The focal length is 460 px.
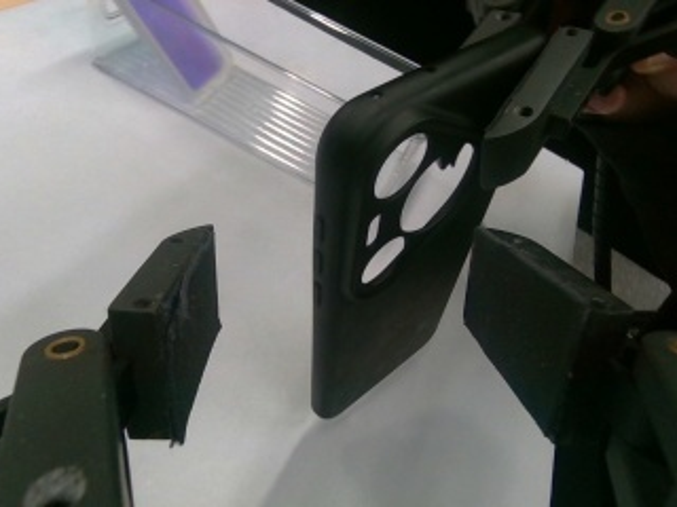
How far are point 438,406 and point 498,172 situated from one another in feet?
0.583

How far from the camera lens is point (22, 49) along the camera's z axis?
1.034ft

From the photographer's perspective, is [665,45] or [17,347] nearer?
[665,45]

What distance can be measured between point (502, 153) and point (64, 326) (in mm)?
207

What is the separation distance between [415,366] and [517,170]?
0.174 meters

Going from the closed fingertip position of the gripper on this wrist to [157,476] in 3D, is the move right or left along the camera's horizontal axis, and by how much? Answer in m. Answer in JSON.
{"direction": "left", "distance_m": 0.077}

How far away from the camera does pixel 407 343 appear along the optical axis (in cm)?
20.9

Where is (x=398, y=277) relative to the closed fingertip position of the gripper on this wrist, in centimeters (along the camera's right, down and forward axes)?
(2.0, 0.2, 4.5)

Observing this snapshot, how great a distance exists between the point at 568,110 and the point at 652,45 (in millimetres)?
29

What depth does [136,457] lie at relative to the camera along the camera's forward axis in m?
0.190

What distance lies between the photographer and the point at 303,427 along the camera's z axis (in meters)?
0.225

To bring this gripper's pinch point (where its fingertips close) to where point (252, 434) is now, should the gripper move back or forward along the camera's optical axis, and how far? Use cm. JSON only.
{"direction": "forward", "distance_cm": 10.1}

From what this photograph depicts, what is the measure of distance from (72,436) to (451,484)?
0.743ft

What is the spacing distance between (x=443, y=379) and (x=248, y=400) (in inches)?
4.58

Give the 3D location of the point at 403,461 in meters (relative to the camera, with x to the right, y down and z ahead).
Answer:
(0.032, 0.105, 0.234)

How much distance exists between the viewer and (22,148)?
0.263 metres

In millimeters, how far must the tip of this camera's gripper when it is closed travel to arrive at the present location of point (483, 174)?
46

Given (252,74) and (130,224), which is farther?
(252,74)

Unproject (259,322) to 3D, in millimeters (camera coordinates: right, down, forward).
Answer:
(-44, 38, 251)

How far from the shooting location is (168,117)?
32.7 centimetres

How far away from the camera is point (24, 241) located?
228 mm

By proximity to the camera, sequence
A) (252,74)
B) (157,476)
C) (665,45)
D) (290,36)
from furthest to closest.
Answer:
(290,36) > (252,74) > (157,476) > (665,45)

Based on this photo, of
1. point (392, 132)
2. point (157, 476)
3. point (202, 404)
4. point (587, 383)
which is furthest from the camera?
point (202, 404)

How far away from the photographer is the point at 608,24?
122 mm

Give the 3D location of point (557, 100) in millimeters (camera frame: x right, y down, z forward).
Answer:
(55, -39, 120)

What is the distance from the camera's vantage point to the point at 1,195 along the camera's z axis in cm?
23.9

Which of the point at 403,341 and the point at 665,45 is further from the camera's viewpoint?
the point at 403,341
